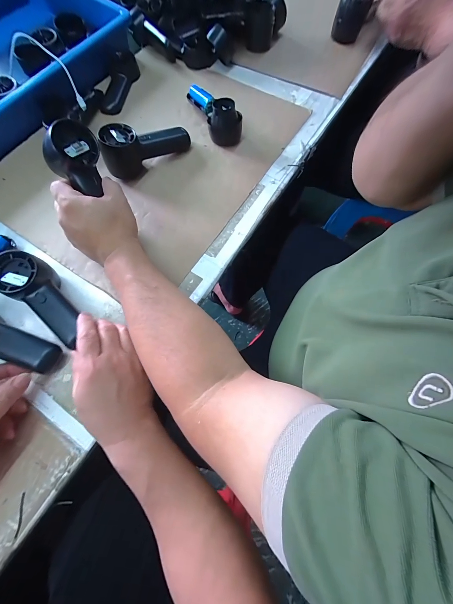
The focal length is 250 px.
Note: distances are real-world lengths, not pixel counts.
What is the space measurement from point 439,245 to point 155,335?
0.900 ft

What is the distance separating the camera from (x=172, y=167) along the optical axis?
0.448 metres

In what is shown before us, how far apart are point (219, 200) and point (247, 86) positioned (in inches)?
12.04

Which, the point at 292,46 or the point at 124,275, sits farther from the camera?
the point at 292,46

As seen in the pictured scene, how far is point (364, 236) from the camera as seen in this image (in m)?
0.608

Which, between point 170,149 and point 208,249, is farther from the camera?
point 170,149

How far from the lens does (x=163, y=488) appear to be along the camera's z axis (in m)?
0.261

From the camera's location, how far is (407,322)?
204 mm

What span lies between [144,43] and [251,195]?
48.5cm

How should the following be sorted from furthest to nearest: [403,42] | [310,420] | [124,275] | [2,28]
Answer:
[2,28], [403,42], [124,275], [310,420]

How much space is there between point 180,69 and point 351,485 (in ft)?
2.445

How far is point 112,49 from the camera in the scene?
50.1 cm

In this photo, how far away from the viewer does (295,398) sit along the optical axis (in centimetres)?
21.4

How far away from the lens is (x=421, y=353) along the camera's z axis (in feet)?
0.588

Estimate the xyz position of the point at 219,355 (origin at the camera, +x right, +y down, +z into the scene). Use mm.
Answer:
(-8, 58, 281)

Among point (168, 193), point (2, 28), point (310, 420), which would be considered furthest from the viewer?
point (2, 28)

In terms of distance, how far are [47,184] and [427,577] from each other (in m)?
0.617

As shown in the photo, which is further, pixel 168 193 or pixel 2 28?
pixel 2 28

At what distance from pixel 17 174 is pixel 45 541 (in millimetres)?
581

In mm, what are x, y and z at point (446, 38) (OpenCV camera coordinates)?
(409, -491, 465)

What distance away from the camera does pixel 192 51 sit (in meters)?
0.523

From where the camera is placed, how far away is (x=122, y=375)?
28.8 centimetres

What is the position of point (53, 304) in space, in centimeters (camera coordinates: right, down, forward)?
(-22.6, 0.3, 33.1)
